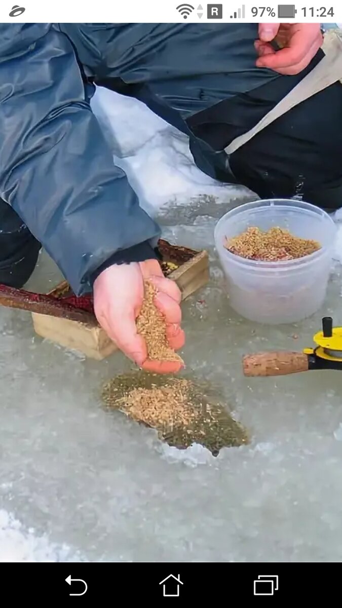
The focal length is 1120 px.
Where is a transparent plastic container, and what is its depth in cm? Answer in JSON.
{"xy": [281, 276], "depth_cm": 143.4}
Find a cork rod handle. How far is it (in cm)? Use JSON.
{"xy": [274, 364], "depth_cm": 130.1}
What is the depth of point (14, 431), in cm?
132.5
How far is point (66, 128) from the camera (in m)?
1.28
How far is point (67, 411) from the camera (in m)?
1.34
